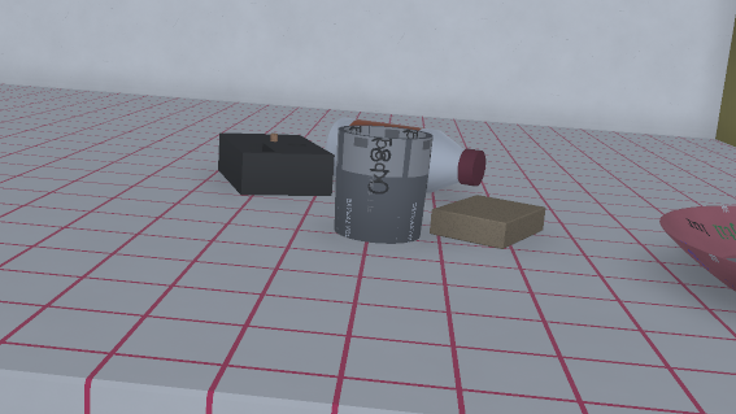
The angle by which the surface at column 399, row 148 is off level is 89 degrees.
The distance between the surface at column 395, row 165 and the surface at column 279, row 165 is 6 inches.
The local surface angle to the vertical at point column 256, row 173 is 0 degrees.
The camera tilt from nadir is 78 degrees.
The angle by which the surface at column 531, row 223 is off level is 90 degrees.
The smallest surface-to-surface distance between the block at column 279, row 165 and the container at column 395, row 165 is 3 inches.
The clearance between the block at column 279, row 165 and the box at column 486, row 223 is 5 inches.
